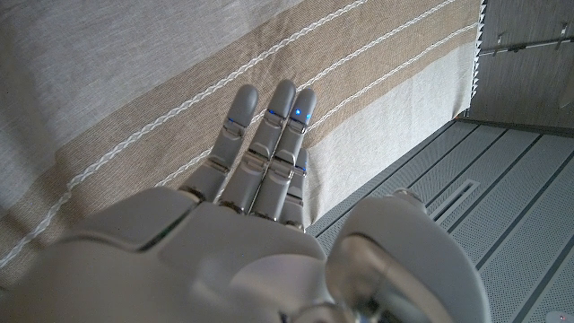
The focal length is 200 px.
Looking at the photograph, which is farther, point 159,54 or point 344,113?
point 344,113

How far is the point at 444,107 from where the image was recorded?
0.873 meters

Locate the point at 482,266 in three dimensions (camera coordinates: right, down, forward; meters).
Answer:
(1.027, 0.484, 1.071)

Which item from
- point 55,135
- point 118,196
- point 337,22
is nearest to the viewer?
point 55,135

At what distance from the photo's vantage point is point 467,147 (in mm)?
1664

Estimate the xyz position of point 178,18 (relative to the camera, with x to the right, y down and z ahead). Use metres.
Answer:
(-0.222, -0.273, 0.392)

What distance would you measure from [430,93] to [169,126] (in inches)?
36.54

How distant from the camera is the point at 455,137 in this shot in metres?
1.795

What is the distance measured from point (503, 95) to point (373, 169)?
1668 millimetres

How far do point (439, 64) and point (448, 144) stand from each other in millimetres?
1301

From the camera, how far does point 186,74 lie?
1.398 feet

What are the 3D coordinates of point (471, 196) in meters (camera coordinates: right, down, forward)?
(1.234, 0.179, 1.362)

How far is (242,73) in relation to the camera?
1.567 ft

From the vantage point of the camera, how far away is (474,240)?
3.836ft

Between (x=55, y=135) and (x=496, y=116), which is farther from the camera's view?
(x=496, y=116)

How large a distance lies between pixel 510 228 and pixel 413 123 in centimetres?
95.8

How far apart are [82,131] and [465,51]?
1234 millimetres

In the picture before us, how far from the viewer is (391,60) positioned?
657 mm

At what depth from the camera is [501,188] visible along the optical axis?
1321 millimetres

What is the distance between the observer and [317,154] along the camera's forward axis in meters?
0.639

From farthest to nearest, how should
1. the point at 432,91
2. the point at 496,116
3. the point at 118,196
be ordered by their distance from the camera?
the point at 496,116 → the point at 432,91 → the point at 118,196

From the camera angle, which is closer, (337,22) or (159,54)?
(159,54)

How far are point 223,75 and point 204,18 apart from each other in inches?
4.08
